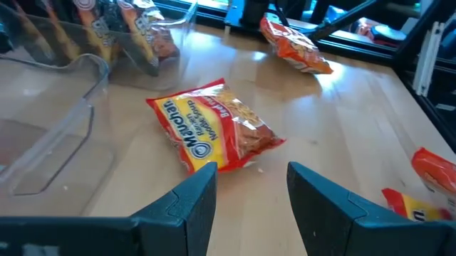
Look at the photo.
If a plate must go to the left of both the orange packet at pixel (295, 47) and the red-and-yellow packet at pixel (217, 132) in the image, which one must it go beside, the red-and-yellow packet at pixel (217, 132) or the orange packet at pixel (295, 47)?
the red-and-yellow packet
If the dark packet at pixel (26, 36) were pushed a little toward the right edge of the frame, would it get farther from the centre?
no
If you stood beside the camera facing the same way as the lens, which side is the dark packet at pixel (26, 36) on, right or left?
left
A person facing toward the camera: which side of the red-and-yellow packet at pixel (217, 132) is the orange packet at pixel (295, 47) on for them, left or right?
left
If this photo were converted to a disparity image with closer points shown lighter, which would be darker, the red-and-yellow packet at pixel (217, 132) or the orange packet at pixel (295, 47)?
the orange packet
